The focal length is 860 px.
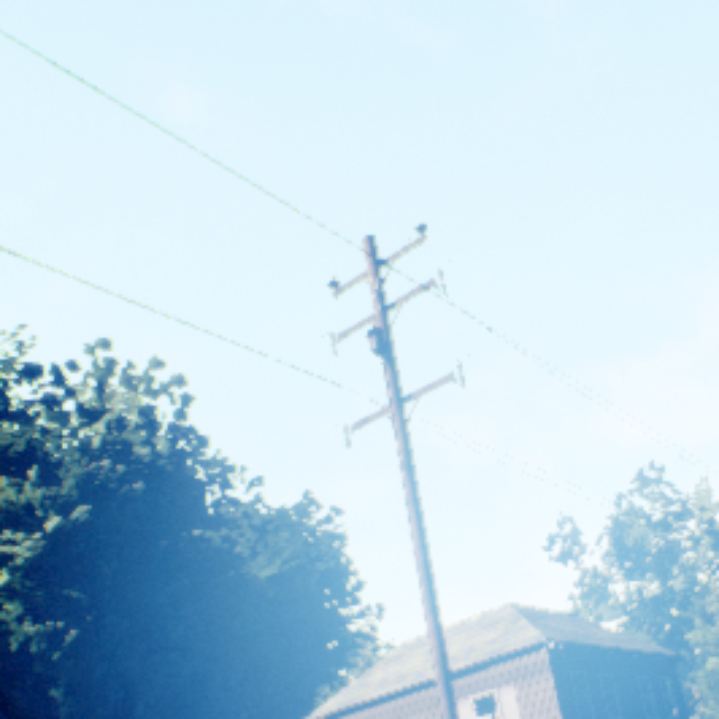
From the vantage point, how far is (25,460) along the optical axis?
174 feet

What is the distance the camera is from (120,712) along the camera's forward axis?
172 ft

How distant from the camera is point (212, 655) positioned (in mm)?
52493

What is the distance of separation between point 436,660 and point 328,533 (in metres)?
36.5

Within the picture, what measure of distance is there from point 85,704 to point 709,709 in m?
45.5

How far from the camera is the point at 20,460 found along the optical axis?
174 ft

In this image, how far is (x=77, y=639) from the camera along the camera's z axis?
152ft

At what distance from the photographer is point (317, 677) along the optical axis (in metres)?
49.9

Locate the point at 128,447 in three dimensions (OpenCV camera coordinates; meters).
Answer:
(-13.12, 5.89, 55.38)

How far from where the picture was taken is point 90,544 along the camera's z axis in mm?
47636

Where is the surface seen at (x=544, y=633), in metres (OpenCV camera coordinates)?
(5.82, 8.75, 25.70)

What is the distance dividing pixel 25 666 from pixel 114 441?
16.4 meters

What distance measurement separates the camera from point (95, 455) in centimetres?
5329

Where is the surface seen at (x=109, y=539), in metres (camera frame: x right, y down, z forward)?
(-13.31, 10.55, 51.02)

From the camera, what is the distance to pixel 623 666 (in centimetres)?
2845

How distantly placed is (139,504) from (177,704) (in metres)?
12.2
